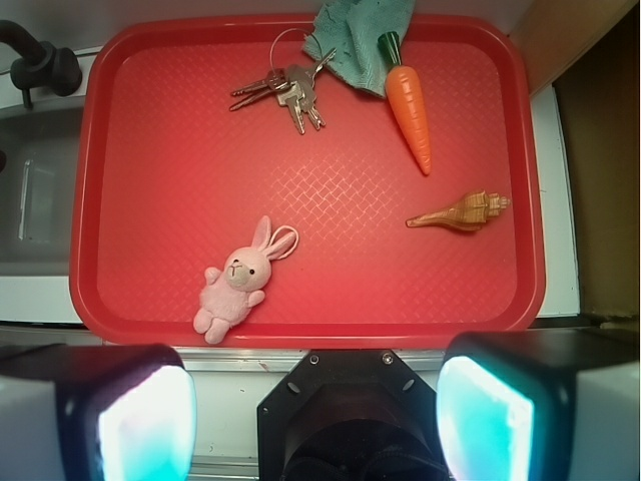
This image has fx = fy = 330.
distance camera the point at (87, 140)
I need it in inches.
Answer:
Looks like 12.6 in.
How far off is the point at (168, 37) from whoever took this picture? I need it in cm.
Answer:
The depth is 33.2 cm.
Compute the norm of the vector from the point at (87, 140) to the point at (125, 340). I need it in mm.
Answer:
About 202 mm, straight-line.
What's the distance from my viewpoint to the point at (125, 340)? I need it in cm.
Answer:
I'd say 29.9 cm.
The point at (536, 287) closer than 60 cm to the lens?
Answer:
Yep.
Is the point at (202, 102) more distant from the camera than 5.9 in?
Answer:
Yep.
